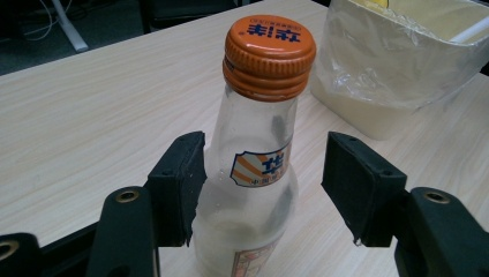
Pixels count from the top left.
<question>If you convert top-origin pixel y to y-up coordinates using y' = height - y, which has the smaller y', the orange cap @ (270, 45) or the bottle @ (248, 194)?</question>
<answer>the bottle</answer>
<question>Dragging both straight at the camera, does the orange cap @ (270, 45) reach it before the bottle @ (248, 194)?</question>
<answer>yes</answer>
